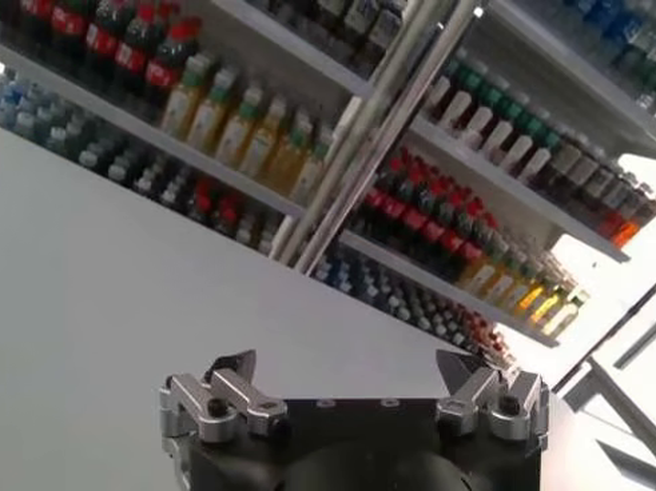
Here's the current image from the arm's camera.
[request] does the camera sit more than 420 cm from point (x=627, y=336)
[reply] Nope
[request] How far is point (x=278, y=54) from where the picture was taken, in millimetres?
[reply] I'd estimate 1340 mm.
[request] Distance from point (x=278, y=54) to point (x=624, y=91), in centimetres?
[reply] Estimated: 99.7 cm.
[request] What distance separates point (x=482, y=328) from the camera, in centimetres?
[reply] The depth is 154.6 cm.
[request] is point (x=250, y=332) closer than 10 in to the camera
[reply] Nope
